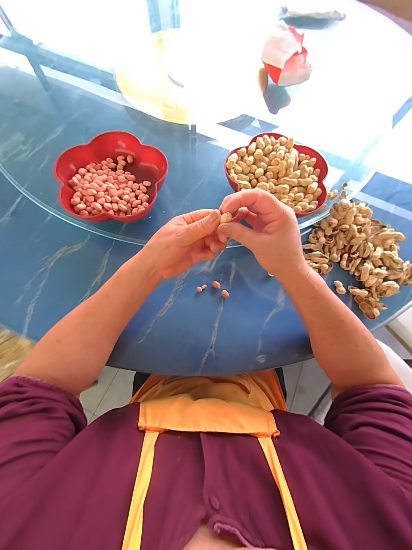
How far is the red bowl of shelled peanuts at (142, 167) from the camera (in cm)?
35.7
